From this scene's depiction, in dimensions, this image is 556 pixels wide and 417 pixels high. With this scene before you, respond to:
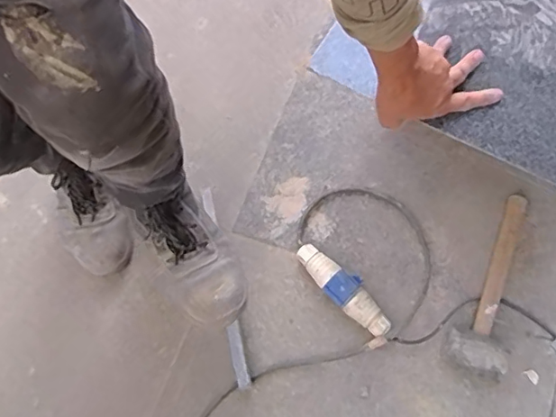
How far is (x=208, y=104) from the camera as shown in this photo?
42.71 inches

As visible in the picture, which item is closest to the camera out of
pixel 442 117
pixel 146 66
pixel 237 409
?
pixel 146 66

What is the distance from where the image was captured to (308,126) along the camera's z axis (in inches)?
41.69

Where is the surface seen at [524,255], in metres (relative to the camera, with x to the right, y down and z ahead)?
(0.453, 0.086, 0.948)

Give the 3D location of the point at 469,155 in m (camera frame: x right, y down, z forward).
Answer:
(0.385, -0.106, 1.047)

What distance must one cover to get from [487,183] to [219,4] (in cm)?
68.6

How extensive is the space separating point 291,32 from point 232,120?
24.9 centimetres

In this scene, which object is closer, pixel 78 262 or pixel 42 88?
pixel 42 88

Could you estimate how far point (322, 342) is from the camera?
89.4 centimetres

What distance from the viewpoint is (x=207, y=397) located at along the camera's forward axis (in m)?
0.857

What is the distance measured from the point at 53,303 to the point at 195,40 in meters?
0.596

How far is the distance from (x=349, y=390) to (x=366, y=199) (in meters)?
0.345

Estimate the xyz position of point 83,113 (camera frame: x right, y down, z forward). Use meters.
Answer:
(-0.137, -0.067, 0.386)

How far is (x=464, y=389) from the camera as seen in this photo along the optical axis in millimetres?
858

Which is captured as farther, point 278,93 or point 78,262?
point 278,93

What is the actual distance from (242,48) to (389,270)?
0.566 metres

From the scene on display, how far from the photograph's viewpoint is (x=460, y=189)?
1025 mm

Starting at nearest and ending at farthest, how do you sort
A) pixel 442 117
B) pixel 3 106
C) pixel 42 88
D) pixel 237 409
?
pixel 42 88
pixel 3 106
pixel 442 117
pixel 237 409

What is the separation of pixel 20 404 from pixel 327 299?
0.522 m

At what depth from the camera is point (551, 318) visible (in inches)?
35.11

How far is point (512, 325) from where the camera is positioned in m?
0.886

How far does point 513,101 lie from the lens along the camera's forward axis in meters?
0.656

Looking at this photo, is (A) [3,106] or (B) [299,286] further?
(B) [299,286]
